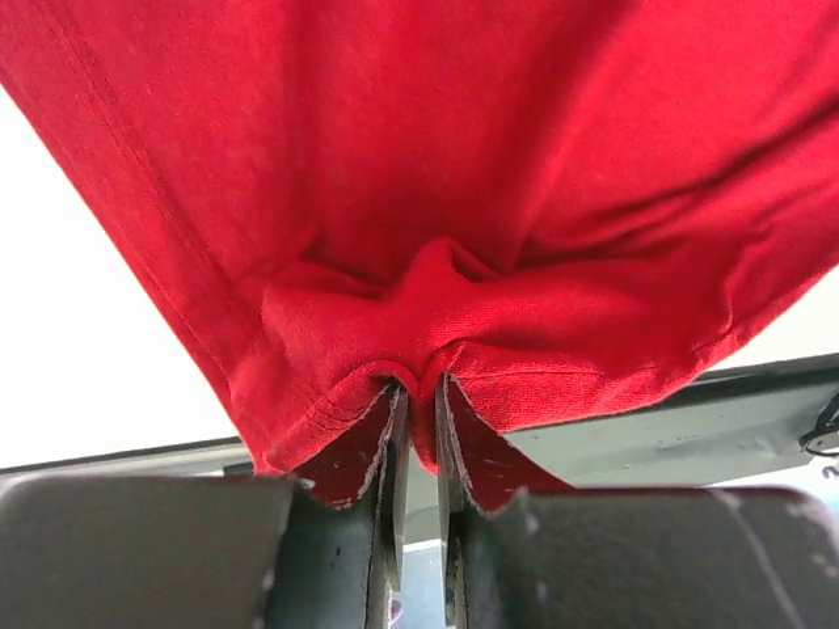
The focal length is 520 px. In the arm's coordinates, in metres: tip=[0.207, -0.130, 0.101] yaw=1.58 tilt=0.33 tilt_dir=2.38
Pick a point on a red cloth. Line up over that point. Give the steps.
Red cloth: at (555, 202)
Where the gripper would land: (396, 306)
Offset right in the picture ≈ 0.078 m
Offset up in the picture ≈ 0.011 m
Picture right, in the arm's axes = (cos(yaw), sin(yaw)) = (cos(1.58), sin(1.58)) = (-0.009, 1.000)
Picture up, in the arm's axes = (-sin(yaw), cos(yaw)) = (-1.000, -0.009)
Move = offset right × picture right + offset up × picture up = 0.078 × (-0.009, 1.000) + 0.011 × (-1.000, -0.009) = (-0.012, 0.078) m
Goal = tip + move = (0.207, -0.130) + (-0.012, 0.078) = (0.195, -0.052) m
Distance to move = √((-0.012)² + 0.078²) = 0.079 m
Lined up before moving (within 0.02 m)? 0.079 ≥ 0.02, so no
